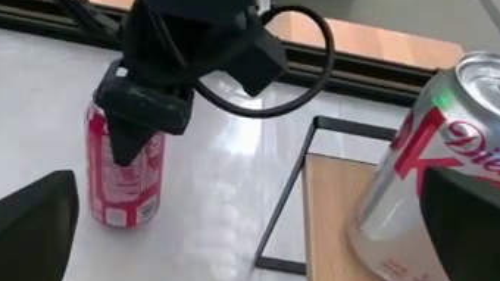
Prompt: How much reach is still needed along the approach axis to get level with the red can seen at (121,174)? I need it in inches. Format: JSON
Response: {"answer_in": 9.0}

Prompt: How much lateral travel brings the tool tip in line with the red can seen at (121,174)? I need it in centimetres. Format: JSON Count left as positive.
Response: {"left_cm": 7.2}

